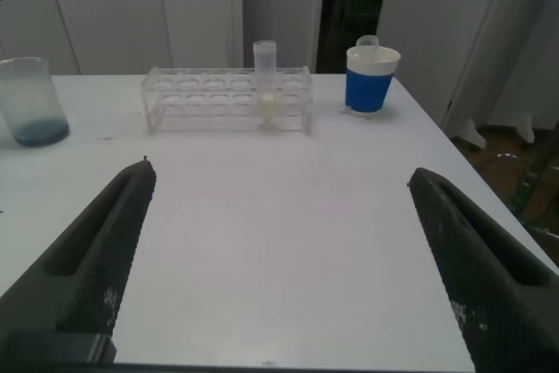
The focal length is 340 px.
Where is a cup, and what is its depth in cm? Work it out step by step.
Pixel: (373, 60)
Opposite edges: (347, 68), (389, 83)
Size in the image = sqrt((389 - 347)^2 + (83 - 68)^2) = 45 px
Actual size: about 6.6 cm
Depth = focal length * actual size / size in the image = 340 * 6.6 / 45 = 49.9 cm
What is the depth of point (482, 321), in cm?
7.9
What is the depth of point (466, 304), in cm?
8.6
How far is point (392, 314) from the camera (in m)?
0.271
